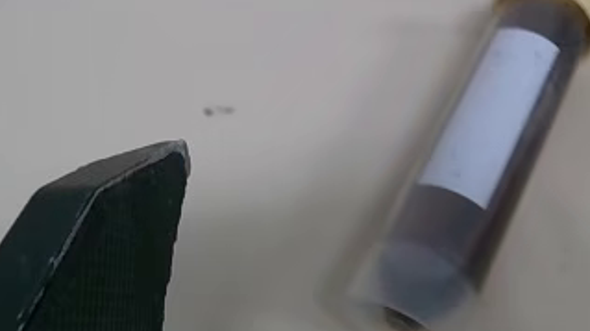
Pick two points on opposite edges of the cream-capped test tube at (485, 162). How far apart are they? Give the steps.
Physical size ≈ 2.3 cm
Edge pixels: (433, 136), (526, 182)
Size in pixels = √((526 − 433)² + (182 − 136)²) = 104 px
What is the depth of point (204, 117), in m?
0.230
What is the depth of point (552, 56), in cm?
18.4
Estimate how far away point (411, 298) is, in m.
0.144
